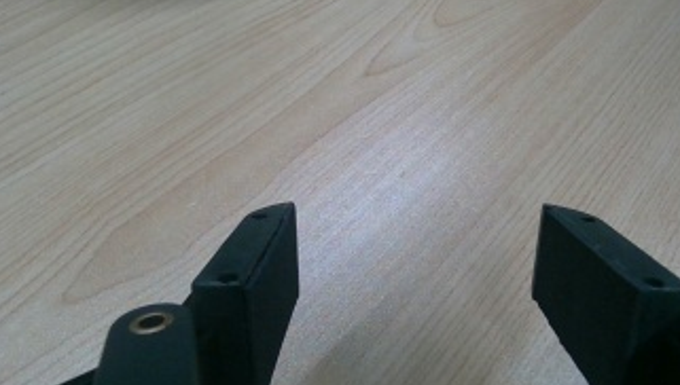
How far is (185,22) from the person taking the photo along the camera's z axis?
208 mm

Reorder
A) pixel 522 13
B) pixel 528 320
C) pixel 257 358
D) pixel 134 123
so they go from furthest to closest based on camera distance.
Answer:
1. pixel 522 13
2. pixel 134 123
3. pixel 528 320
4. pixel 257 358

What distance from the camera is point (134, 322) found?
0.218 ft

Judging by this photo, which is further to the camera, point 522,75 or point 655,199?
point 522,75

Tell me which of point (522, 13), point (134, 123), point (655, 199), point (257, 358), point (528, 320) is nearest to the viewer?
point (257, 358)

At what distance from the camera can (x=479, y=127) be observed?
16.7 centimetres

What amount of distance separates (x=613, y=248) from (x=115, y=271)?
5.02 inches

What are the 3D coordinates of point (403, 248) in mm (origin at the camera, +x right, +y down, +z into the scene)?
(19, 17, 137)

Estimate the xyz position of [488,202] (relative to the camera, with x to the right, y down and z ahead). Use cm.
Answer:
(4.8, 0.3, 14.6)

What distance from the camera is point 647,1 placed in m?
0.214

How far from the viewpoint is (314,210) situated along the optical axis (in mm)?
147

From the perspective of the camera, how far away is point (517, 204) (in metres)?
0.145

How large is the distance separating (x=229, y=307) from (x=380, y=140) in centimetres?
10.6

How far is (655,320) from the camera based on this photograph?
0.064m

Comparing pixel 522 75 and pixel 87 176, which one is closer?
pixel 87 176

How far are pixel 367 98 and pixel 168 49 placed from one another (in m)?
0.087

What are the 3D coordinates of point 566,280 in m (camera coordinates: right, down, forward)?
(0.043, 0.017, 0.084)

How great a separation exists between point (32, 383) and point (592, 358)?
0.129 meters

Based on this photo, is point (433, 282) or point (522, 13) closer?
point (433, 282)

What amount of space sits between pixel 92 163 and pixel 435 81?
0.128 m

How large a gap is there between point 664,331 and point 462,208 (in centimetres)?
8.3

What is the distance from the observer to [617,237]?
0.259ft

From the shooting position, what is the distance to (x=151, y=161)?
6.34 inches
